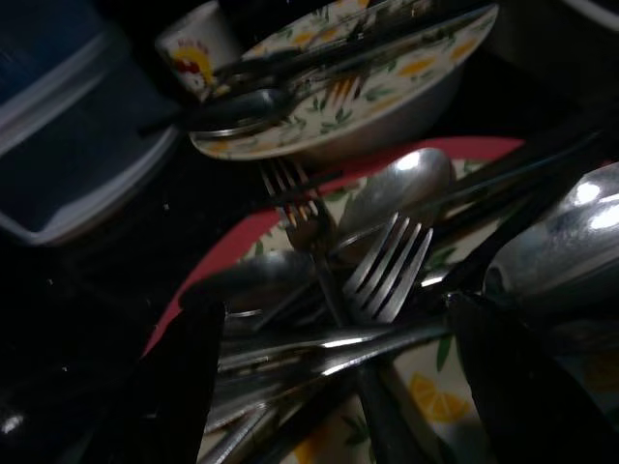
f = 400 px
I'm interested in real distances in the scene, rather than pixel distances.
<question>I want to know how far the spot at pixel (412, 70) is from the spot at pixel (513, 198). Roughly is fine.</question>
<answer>About 9 cm, straight-line.</answer>
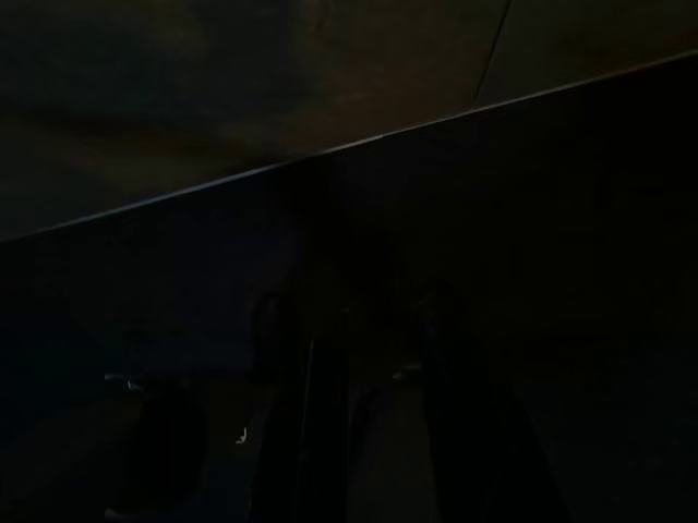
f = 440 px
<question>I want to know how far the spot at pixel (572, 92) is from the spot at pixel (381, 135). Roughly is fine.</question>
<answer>About 26 cm, straight-line.</answer>
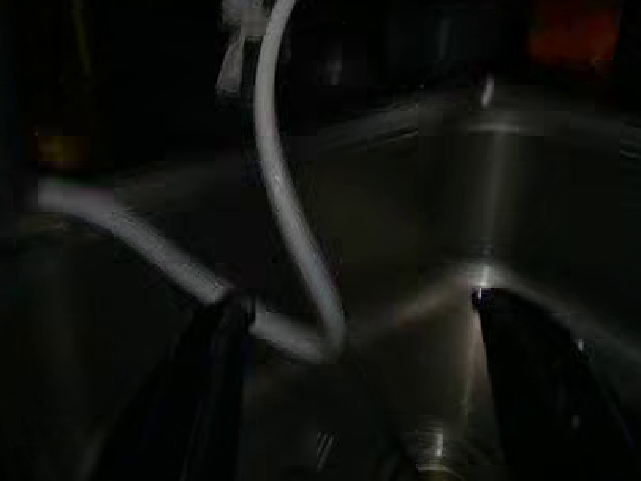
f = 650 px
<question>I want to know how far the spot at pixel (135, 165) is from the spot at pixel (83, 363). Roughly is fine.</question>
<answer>About 13 cm, straight-line.</answer>
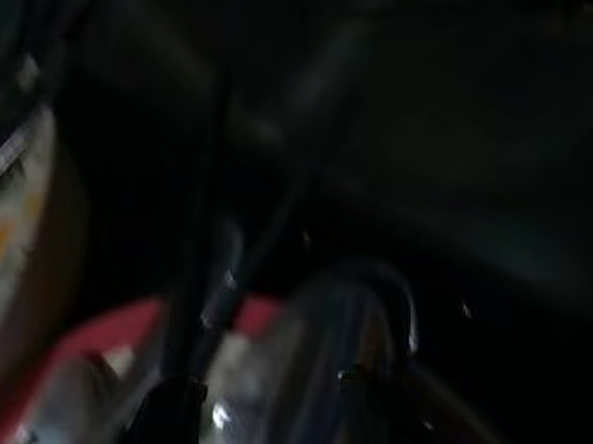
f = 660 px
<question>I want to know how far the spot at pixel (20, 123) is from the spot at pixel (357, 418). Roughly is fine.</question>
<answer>About 17 cm, straight-line.</answer>
